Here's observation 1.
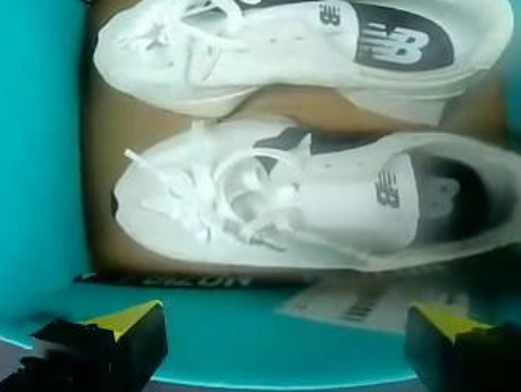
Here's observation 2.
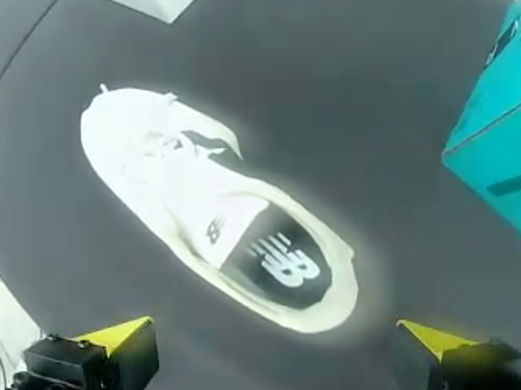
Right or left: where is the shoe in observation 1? right
